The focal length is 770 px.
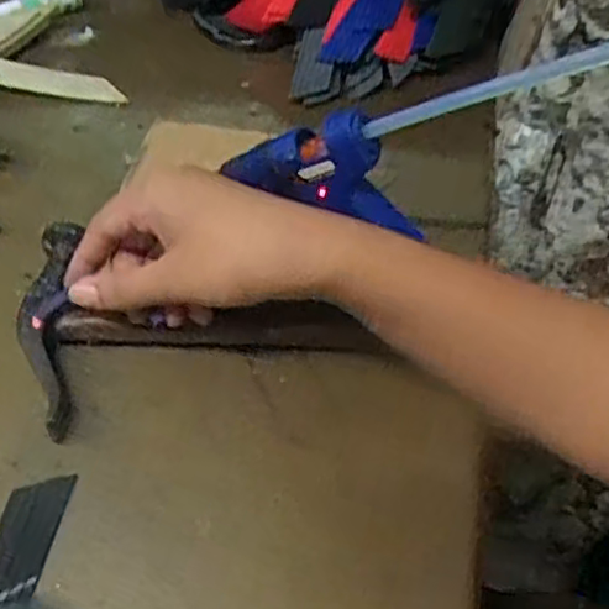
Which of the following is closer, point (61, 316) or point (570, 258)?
point (61, 316)

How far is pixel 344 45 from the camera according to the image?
0.549 m

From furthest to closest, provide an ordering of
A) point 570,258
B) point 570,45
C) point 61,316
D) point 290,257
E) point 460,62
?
point 460,62
point 570,258
point 570,45
point 61,316
point 290,257

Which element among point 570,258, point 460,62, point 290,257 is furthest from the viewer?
point 460,62

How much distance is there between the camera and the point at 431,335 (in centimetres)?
33.3

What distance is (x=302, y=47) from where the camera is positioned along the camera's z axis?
22.14 inches

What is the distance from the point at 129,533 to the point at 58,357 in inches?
4.19

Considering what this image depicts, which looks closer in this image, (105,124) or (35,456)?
(35,456)

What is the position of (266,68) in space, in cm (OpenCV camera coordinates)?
(-2.9, -16.8, 57.5)

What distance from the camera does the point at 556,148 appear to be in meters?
0.506

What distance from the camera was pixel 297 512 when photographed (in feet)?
1.147

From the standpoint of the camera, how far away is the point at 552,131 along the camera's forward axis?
50.4cm

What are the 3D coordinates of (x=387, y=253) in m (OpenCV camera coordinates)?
(0.035, -0.021, 0.335)

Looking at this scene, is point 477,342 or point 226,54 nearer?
point 477,342

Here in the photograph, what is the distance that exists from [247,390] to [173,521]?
0.078 metres

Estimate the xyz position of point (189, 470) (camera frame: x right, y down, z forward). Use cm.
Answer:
(-5.5, 7.9, 35.9)

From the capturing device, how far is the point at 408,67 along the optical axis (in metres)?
0.563

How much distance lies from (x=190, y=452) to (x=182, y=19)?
1.250 ft

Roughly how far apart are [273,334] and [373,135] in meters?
0.110

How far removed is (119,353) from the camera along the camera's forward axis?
0.395 m

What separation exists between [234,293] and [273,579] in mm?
127

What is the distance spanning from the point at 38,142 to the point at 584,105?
0.338 m

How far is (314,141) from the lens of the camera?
0.398 meters
